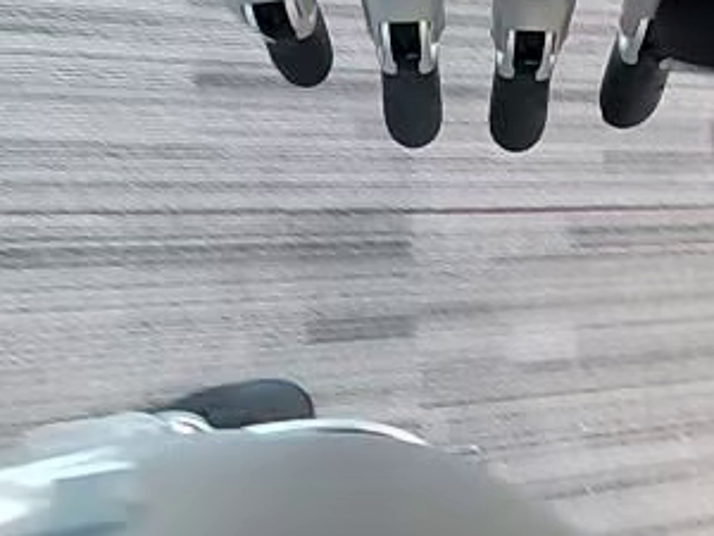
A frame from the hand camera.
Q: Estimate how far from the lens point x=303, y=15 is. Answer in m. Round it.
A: 0.15 metres
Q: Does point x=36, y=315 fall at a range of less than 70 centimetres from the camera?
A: Yes
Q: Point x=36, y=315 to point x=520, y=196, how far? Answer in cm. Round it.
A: 37 centimetres
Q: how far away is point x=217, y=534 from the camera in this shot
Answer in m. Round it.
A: 0.17 metres
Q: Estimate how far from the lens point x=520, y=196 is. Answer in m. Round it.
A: 0.62 metres
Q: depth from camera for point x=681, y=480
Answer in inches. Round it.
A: 25 inches
